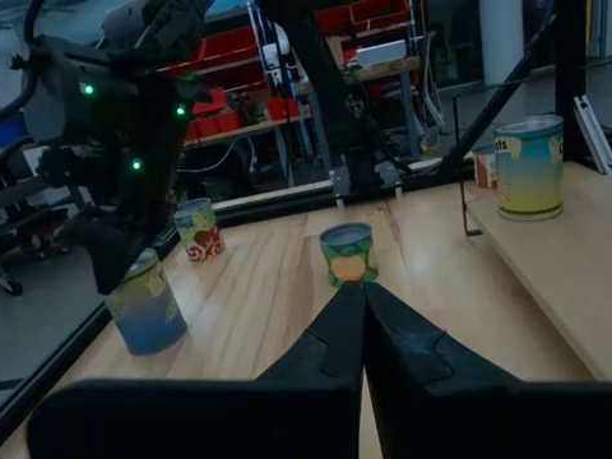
If a person looks straight into the lens, is the green-labelled can at <348, 253> on their right side relative to the blue-labelled can at <147, 296>? -> No
Cutting away the image from the top down, is the taller-looking can at <528, 166> gone before the green-labelled can at <348, 253>? -> Yes
If you ran np.fliplr on the photo, which side would the taller-looking can at <528, 166> appear on, left or right? -> Left
Suppose the picture is mirrored left-to-right. Is the taller-looking can at <528, 166> then to the right or left of the blue-labelled can at <147, 296>? -> Left
